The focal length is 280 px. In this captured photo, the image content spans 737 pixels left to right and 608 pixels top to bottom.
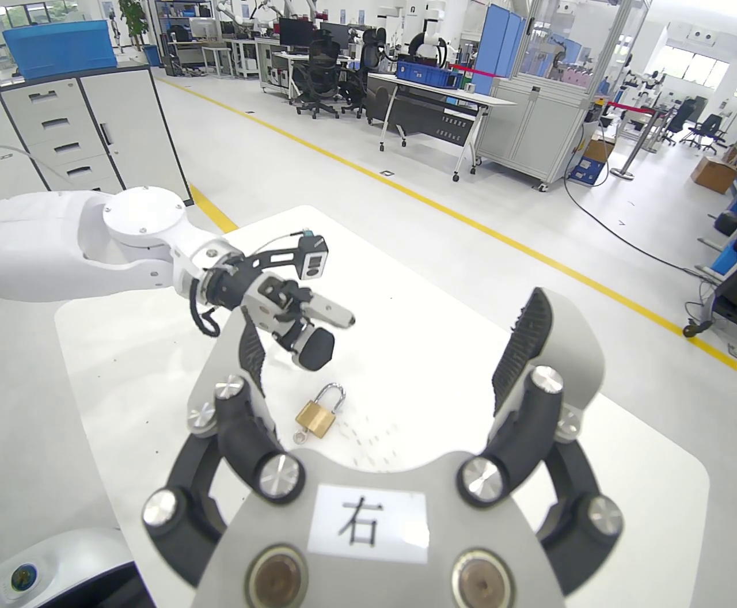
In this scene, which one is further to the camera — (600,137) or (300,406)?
(600,137)

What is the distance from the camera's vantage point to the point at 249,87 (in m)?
5.713

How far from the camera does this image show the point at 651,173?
12.418 ft

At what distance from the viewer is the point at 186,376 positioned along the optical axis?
0.421 metres

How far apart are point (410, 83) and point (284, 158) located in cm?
165.2

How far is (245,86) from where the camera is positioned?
5.696 metres

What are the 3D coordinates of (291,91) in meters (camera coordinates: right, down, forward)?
(-1.496, -3.774, 4.881)

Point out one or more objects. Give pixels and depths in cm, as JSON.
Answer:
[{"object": "padlock", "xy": [318, 418], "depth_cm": 37.4}, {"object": "small silver key", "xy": [299, 439], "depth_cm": 36.4}]

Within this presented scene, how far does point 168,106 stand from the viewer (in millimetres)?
4225

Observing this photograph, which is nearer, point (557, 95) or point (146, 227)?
point (146, 227)

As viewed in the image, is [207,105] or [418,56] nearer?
[418,56]

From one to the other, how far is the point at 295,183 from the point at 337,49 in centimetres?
346.9

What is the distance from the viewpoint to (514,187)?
9.635 feet

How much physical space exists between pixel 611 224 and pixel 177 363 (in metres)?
3.373

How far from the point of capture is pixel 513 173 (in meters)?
3.263

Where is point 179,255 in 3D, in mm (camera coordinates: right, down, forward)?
(-202, -40, 277)

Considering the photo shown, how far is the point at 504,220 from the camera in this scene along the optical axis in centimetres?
238.8

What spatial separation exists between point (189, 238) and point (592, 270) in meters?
2.453
